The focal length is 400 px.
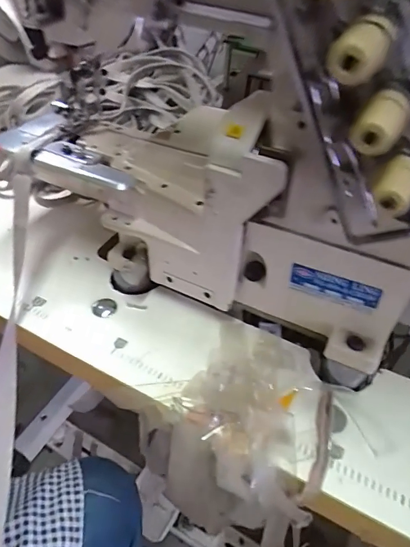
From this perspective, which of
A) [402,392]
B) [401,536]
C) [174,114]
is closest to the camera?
[401,536]

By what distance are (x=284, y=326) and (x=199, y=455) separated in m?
0.14

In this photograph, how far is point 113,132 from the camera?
407 mm

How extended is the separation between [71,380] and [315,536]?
0.69 meters

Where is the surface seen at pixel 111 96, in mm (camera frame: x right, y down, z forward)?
(-116, -219, 489)

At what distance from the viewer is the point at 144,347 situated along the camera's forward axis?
14.23 inches

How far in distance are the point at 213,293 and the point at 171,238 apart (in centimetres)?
6.3

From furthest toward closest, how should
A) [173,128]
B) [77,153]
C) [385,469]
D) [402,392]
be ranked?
1. [173,128]
2. [77,153]
3. [402,392]
4. [385,469]

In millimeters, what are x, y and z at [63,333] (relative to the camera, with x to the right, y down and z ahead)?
(-130, 55, 366)

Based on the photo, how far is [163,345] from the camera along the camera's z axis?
36.5cm

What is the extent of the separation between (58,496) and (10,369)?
0.16 metres

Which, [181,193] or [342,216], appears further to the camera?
[181,193]

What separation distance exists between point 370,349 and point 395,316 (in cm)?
3.4

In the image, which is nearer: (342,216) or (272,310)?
(342,216)

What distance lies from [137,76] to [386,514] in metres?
0.55

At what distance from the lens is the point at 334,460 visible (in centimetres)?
29.3

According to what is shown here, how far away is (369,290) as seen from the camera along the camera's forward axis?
0.982ft

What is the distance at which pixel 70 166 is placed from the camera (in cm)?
35.3

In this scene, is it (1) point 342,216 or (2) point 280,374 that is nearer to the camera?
(1) point 342,216

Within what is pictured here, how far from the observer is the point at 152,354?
1.170 ft

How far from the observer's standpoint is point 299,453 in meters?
0.29

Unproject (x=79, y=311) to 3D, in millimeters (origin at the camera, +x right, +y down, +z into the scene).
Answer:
(-123, 37, 388)

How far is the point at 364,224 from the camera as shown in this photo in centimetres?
26.2
